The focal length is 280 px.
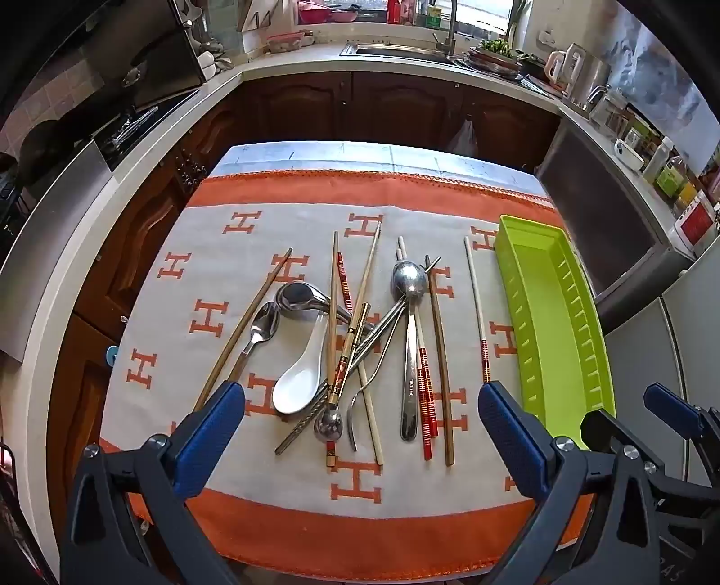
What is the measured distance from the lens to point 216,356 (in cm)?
26.5

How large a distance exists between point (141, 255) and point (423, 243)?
1.605ft

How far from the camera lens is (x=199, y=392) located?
0.246m

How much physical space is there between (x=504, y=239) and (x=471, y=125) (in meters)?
0.704

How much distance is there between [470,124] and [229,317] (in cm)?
93.0

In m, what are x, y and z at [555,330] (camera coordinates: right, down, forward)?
(0.251, 0.032, 0.286)

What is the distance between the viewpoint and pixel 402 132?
31.65 inches

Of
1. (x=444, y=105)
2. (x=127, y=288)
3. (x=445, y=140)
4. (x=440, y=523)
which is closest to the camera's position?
(x=440, y=523)

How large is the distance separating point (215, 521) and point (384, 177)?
19.84 inches

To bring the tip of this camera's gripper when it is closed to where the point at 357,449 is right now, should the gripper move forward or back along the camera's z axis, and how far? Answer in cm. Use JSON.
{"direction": "forward", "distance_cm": 9.8}

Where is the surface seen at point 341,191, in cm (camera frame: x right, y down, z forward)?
(-2.5, -17.0, 38.9)

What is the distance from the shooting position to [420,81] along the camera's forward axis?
2.064ft

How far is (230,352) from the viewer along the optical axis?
0.883 ft

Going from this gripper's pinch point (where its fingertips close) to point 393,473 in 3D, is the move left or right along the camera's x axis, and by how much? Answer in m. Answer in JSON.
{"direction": "right", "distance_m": 0.031}

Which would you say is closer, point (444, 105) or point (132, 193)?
point (132, 193)

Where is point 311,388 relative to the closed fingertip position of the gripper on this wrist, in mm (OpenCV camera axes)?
(-43, 41, 112)

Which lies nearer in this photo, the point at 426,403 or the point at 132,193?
the point at 426,403

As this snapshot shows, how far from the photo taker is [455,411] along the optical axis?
0.246 m

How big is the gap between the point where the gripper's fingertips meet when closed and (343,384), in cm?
12.2

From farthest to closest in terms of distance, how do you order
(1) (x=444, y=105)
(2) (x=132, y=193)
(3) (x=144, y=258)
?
(1) (x=444, y=105), (3) (x=144, y=258), (2) (x=132, y=193)

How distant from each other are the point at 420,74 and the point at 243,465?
97.8 cm

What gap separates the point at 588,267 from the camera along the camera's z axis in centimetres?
60.5

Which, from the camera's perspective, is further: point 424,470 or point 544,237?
point 544,237

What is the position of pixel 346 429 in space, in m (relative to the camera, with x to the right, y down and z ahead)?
(-0.011, 0.115, 0.238)

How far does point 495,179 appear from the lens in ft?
1.448

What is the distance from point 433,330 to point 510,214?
0.264m

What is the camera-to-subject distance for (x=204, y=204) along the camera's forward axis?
1.248 feet
